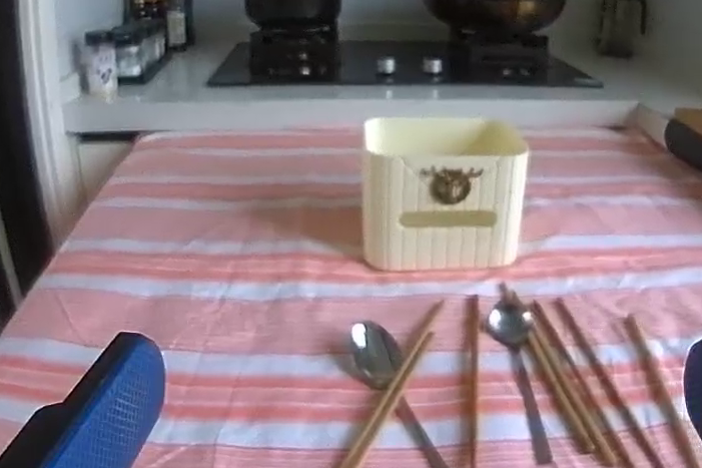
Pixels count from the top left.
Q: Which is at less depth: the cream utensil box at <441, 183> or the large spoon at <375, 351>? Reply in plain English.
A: The large spoon, I think.
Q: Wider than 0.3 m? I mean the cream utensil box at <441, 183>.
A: No
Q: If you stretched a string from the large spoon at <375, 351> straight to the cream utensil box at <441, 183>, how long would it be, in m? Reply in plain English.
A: It comes to 0.185 m.
